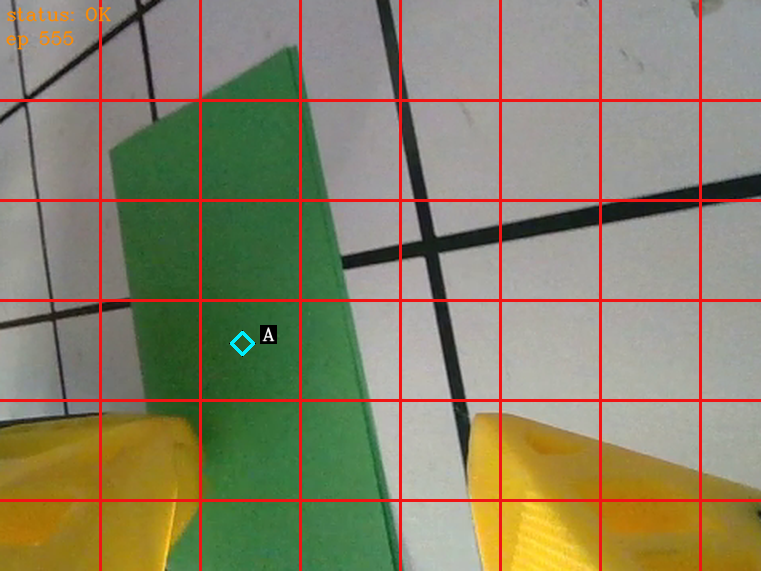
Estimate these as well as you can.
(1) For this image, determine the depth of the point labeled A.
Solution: 19 centimeters
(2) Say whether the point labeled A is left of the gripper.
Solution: yes
